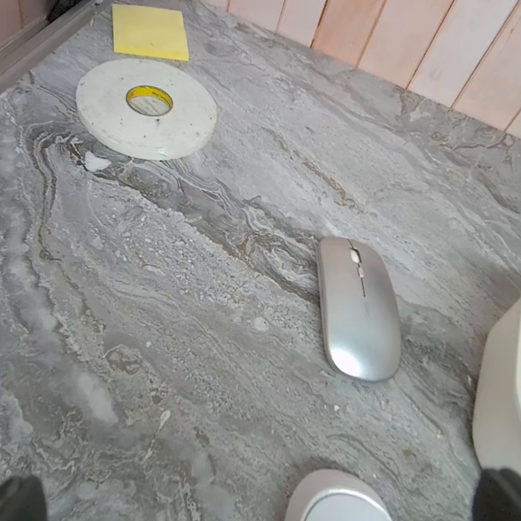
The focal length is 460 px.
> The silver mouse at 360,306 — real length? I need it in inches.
3.8 in
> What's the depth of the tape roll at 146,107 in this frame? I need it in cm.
41.5 cm
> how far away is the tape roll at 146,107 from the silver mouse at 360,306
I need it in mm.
251 mm
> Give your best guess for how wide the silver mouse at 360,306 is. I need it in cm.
5.5 cm
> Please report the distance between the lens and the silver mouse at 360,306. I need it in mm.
311 mm
